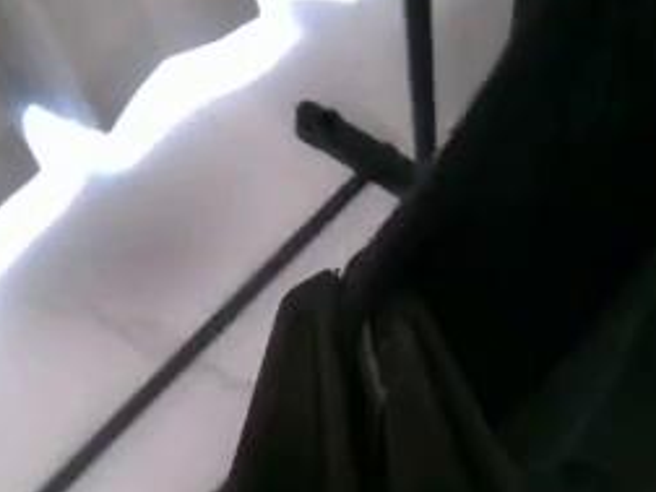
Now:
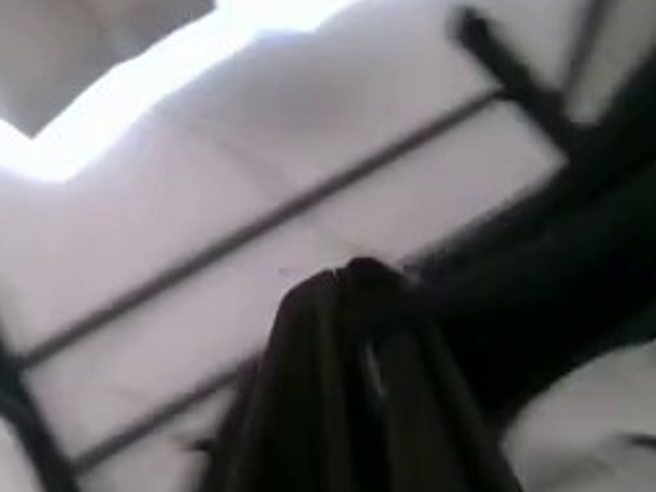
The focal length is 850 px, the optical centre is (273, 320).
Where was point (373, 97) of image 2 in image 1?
[232, 215]
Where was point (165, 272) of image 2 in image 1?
[55, 471]
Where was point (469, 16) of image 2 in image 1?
[312, 110]
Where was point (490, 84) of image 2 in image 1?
[354, 170]
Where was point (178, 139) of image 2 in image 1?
[34, 321]
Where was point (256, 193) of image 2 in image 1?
[138, 356]
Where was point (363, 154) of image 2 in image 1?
[237, 278]
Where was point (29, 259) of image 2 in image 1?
out of view
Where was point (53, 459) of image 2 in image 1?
out of view
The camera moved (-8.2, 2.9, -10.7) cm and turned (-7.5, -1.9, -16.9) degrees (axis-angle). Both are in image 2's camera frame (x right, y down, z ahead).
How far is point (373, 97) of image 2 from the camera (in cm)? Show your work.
Match in image 1: (232, 215)
Lens distortion: small
With the camera's turn undone = (232, 215) rotated by (7.5, 1.9, 16.9) degrees = (309, 98)
Shift in x = 309 - 373 = -64 px
Pixels from centre = 309 - 273 = 36 px
Depth = (focal length * move right - pixels from centre * move ahead) / shift = (850 * (-8.2) - 36 * (-10.7)) / (-64) = (-6970 - (-385.2)) / (-64) = -6584.8 / (-64) = 102.9 cm
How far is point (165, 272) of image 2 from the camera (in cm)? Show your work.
Match in image 1: (55, 471)
Lens distortion: small
With the camera's turn undone = (55, 471) rotated by (7.5, 1.9, 16.9) degrees = (69, 295)
Shift in x = 69 - 165 = -96 px
Pixels from centre = 69 - 273 = -204 px
Depth = (focal length * move right - pixels from centre * move ahead) / shift = (850 * (-8.2) - (-204) * (-10.7)) / (-96) = (-6970 - 2182.8) / (-96) = -9152.8 / (-96) = 95.3 cm
